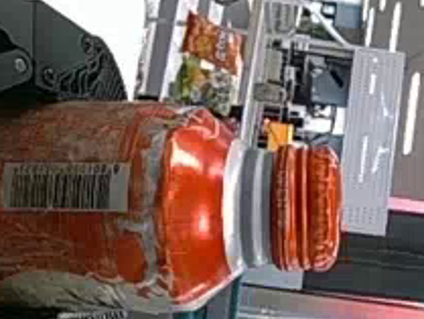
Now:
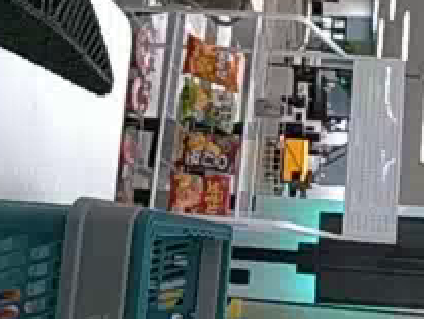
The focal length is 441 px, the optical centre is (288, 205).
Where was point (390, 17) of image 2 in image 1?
[381, 6]
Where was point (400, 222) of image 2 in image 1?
[391, 215]
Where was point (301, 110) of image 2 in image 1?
[288, 95]
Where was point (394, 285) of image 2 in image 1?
[381, 276]
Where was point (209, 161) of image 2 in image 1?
hidden
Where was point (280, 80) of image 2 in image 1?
[270, 62]
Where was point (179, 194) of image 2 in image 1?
hidden
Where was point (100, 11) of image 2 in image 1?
out of view
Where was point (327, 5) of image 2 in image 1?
out of view
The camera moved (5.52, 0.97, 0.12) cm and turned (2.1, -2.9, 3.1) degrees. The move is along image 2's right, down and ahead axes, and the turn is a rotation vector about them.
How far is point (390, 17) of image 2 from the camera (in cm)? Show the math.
Same point in image 1: (381, 6)
Lens distortion: small
Corrected for the turn = (381, 6) rotated by (-2.1, 2.9, -3.1) degrees = (392, 18)
Parallax in x = 392 − 390 = 2 px, too small to triangulate
Depth by eye ≈ 690.9 cm
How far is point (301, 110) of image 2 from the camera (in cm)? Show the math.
Same point in image 1: (288, 95)
Lens distortion: small
Corrected for the turn = (288, 95) rotated by (-2.1, 2.9, -3.1) degrees = (305, 111)
Parallax in x = 305 − 301 = 4 px, too small to triangulate
Depth by eye ≈ 724.1 cm
